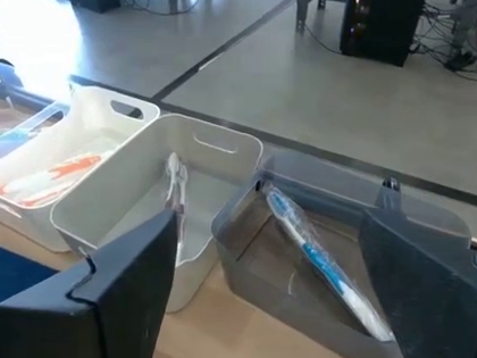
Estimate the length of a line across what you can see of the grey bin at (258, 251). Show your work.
Physical size ≈ 16.7 cm
Opposite edges: (291, 325), (375, 182)
Size in pixels = √((375 - 291)² + (325 - 182)²) = 166 px
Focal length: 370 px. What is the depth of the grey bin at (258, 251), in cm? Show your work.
Depth = focal length · physical size / size in pixels = 370 · 16.7 / 166 = 37.2 cm
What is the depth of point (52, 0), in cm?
352.0
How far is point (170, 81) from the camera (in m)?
2.363
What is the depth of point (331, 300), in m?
0.347
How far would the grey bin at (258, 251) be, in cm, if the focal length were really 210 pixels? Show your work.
Depth = focal length · physical size / size in pixels = 210 · 16.7 / 166 = 21.1 cm
